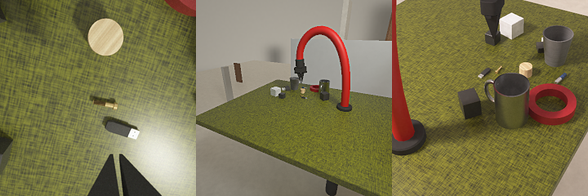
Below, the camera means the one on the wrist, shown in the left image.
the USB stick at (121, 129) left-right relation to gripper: right
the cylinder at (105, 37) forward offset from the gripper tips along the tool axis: 76mm
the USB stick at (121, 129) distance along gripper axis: 96mm
